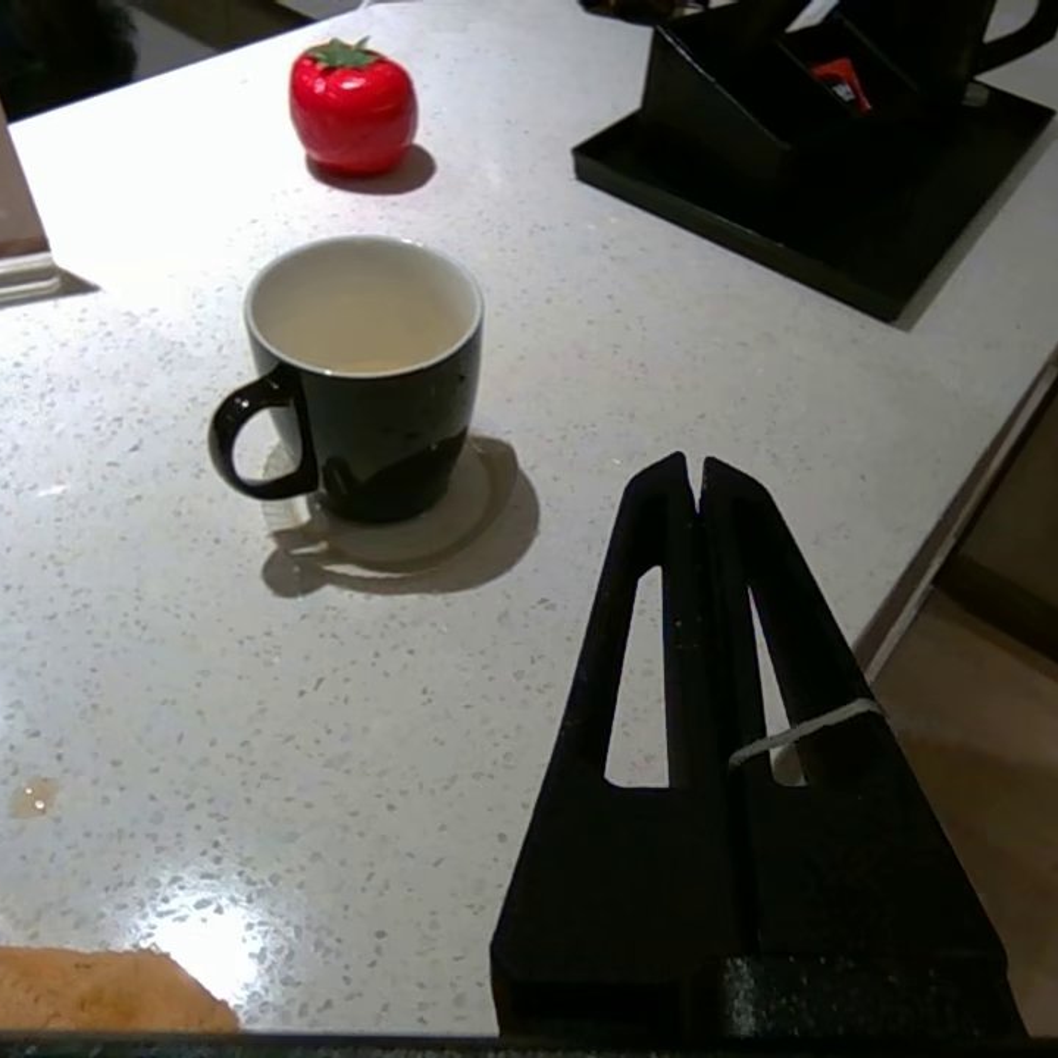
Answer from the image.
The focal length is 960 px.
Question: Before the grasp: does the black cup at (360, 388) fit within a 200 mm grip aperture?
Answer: yes

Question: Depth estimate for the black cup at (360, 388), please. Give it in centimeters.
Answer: 34.8 cm

